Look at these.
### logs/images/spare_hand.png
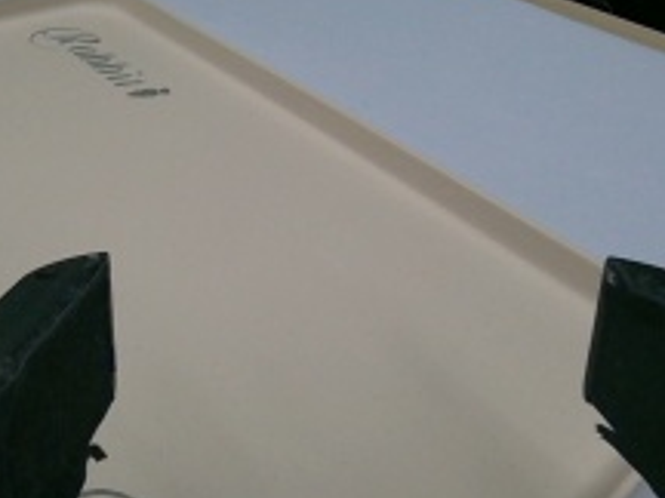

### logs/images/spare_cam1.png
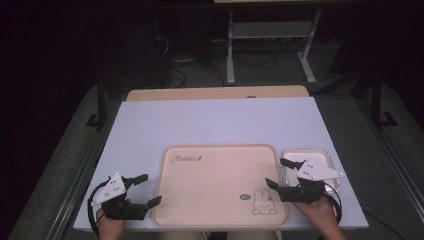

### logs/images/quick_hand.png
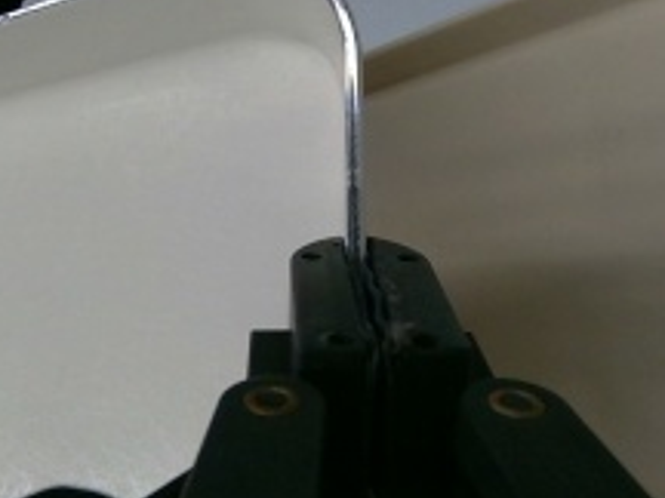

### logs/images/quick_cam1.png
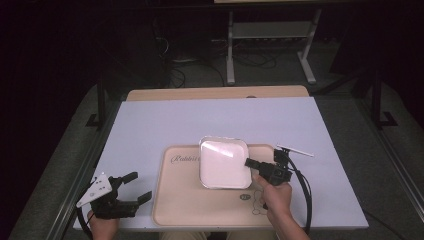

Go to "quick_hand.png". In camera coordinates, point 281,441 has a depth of 6.4 centimeters.
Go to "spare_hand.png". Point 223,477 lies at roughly 16.6 centimeters from the camera.
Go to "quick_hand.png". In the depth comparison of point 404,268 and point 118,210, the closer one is point 404,268.
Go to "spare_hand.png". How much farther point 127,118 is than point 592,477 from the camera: 11.7 centimeters.
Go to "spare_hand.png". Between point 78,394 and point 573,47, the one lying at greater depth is point 573,47.
